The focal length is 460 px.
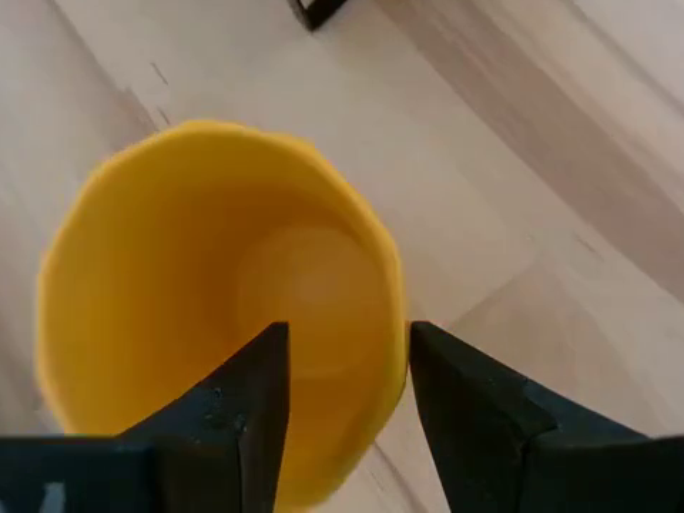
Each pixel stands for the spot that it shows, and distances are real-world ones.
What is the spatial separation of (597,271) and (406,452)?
0.320 ft

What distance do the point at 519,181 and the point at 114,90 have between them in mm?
189

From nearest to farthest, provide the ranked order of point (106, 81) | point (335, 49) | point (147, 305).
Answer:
point (147, 305)
point (335, 49)
point (106, 81)

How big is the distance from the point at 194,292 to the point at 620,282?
0.147 m

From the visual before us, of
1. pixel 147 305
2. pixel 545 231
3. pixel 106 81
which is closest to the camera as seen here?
pixel 147 305

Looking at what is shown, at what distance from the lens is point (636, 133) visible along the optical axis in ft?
0.558

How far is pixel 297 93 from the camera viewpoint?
198 millimetres

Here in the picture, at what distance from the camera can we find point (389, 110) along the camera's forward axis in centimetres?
18.9

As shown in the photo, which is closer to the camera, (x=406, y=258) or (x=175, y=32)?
(x=406, y=258)

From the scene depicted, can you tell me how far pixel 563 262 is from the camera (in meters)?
0.173

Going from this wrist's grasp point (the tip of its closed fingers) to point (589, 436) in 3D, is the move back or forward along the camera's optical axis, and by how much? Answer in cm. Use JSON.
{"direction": "back", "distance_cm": 5.0}

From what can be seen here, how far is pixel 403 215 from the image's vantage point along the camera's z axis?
186 mm

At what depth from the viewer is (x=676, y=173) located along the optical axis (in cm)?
16.7

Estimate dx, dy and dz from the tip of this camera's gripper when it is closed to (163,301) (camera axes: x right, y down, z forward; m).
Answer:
(-0.058, -0.006, 0.027)

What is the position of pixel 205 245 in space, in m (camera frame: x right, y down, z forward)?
(-0.043, -0.003, 0.145)

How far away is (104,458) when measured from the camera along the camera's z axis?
0.033 m

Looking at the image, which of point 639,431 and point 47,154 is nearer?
point 639,431

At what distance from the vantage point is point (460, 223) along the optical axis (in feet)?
0.595

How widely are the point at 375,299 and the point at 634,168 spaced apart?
103 mm

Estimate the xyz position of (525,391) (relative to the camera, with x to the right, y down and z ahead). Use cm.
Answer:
(2.8, 2.1, 7.3)

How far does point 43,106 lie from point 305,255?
173 mm

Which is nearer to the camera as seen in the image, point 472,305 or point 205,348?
point 205,348

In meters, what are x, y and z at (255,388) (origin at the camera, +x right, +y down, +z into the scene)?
(-0.013, 0.020, 0.071)

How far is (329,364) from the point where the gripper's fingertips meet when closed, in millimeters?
59

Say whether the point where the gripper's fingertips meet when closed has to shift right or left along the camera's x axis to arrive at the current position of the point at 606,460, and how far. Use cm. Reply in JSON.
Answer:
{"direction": "right", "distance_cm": 2.3}

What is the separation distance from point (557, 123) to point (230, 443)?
0.168 m

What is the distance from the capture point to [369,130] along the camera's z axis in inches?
7.50
